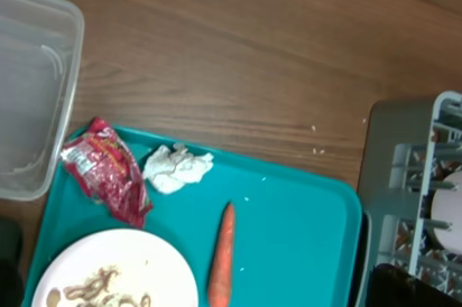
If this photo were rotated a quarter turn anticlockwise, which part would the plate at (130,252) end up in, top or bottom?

bottom

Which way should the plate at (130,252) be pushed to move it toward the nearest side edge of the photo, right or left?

left

